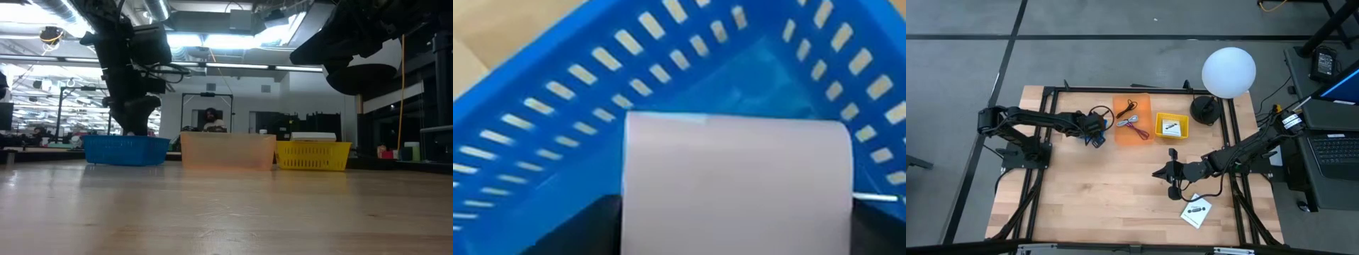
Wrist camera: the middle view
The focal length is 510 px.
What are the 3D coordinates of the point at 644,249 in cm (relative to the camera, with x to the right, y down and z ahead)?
(-0.6, 2.2, 9.1)

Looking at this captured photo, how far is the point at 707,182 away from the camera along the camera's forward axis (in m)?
0.093

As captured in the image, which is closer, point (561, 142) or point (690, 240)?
point (690, 240)

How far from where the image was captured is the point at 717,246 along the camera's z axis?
92 millimetres

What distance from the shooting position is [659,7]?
0.117 m

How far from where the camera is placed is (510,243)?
0.159 m

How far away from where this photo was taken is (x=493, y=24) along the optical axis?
171mm

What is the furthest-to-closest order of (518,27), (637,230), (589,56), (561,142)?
(518,27)
(561,142)
(589,56)
(637,230)

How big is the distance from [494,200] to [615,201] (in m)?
0.072

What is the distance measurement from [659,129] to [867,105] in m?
0.057

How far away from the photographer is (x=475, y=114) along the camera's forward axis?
11.5 cm

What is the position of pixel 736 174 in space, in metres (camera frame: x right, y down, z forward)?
(0.010, 0.009, 0.094)

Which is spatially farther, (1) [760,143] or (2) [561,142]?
(2) [561,142]

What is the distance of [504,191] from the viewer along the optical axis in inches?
6.09

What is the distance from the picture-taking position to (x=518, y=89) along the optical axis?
0.380 ft

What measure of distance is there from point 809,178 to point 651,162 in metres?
0.029

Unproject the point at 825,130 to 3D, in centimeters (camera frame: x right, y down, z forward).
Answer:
(2.7, 0.1, 9.6)

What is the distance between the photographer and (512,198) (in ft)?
0.521

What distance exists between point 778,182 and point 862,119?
0.156 feet

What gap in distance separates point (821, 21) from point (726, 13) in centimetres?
2.6

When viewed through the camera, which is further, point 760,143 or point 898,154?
point 898,154

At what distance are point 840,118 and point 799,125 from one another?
5.0 centimetres

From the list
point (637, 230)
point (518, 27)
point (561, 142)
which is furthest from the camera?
point (518, 27)
